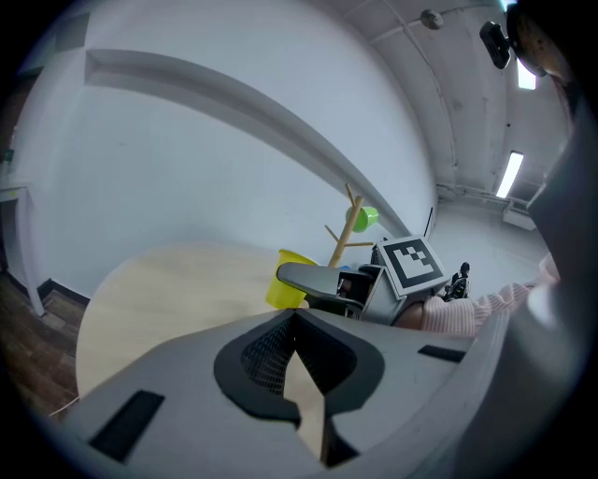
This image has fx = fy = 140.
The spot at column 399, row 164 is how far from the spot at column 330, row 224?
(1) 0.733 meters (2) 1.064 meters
(2)
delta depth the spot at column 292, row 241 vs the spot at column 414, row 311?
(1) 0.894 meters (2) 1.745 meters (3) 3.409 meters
(1)
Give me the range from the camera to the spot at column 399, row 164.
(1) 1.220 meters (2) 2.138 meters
(1)
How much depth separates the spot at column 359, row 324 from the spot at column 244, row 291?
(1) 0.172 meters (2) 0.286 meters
(2)
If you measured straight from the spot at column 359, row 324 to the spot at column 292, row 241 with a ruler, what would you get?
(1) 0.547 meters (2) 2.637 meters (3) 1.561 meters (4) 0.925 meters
(4)
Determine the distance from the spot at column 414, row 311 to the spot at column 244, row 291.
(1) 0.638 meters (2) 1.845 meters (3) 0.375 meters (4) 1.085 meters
(3)
